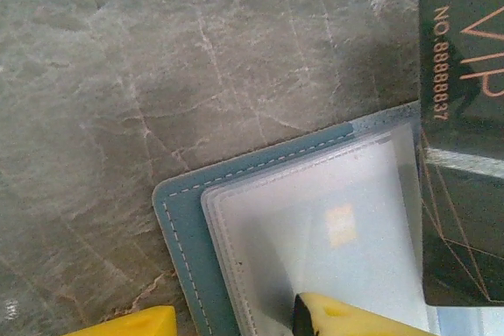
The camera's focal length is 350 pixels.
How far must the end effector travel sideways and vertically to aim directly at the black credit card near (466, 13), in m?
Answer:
0.050 metres right; 0.073 metres up
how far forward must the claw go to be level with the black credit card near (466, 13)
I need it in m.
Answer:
0.014 metres
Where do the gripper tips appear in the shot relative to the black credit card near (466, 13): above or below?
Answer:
below
